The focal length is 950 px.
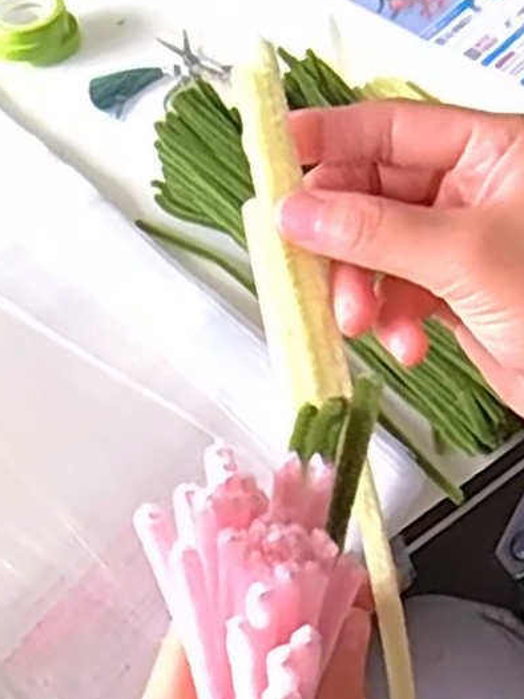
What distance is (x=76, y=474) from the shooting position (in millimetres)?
545

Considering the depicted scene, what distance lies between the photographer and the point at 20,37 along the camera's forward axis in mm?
751

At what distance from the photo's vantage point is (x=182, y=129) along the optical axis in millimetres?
619

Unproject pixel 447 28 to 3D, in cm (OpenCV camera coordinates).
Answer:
(13.2, -22.7, 66.3)

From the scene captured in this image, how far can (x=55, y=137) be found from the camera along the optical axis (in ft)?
2.39

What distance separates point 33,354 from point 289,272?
37.0cm

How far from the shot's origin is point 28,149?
0.71 m

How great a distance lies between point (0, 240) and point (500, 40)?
366mm

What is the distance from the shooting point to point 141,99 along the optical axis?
731mm

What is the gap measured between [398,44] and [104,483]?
37.3 centimetres

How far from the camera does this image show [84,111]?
73.5cm

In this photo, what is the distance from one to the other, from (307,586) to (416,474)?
32.1 centimetres

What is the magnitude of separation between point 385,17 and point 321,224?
0.48 m

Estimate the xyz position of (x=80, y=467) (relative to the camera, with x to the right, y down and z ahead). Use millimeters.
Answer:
(-99, 66, 548)

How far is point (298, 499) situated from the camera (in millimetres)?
217

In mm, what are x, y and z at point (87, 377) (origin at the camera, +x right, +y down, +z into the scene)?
(-101, 17, 578)

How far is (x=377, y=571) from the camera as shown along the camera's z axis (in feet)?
0.88
